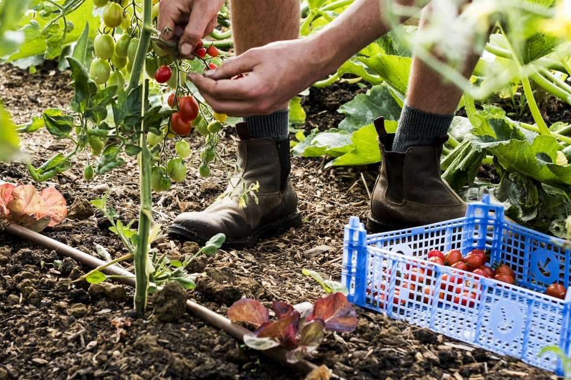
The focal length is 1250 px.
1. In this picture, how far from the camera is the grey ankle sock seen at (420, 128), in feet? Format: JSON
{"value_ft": 6.6}
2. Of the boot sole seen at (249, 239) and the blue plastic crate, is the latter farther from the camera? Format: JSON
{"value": false}
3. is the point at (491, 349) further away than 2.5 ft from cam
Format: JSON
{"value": true}
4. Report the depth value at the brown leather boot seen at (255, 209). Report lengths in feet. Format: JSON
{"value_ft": 6.5}
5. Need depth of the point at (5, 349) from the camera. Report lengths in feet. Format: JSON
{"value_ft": 5.2}
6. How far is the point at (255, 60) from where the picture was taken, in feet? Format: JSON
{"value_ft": 5.7}
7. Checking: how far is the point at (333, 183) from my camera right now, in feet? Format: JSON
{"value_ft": 7.5}
